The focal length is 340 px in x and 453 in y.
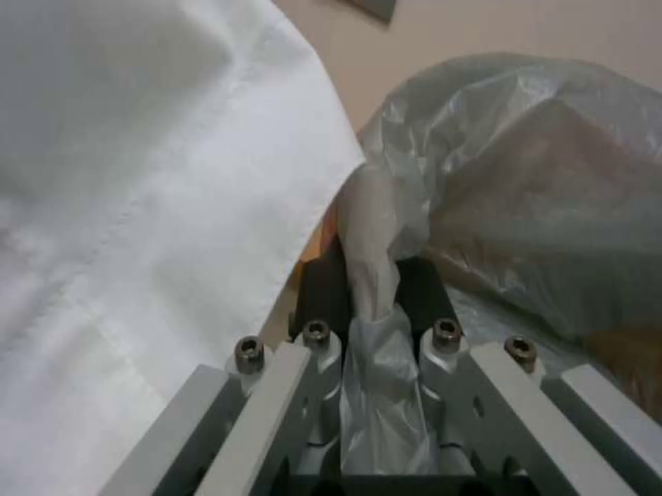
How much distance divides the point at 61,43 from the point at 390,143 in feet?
0.282

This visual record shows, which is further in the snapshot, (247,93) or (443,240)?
(443,240)

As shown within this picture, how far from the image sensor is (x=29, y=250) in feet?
0.206

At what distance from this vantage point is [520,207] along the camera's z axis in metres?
0.124

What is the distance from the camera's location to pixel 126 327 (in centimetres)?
6.7

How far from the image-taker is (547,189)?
120mm

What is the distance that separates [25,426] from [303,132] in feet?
0.224

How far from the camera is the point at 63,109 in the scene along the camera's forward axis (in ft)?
0.208

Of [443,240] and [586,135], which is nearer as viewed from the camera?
[586,135]

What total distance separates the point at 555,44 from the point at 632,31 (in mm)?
133

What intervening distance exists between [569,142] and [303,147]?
0.091m

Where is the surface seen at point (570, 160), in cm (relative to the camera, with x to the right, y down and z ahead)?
(8.1, -2.2, 11.4)

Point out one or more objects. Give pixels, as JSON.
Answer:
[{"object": "garbage bag", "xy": [376, 275]}]

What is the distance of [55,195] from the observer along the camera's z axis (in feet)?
0.210

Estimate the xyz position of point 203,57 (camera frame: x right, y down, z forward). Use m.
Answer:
(-0.029, -0.033, 0.077)

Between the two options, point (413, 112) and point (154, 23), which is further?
point (413, 112)

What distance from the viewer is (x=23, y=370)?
0.061 m

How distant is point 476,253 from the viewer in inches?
5.36
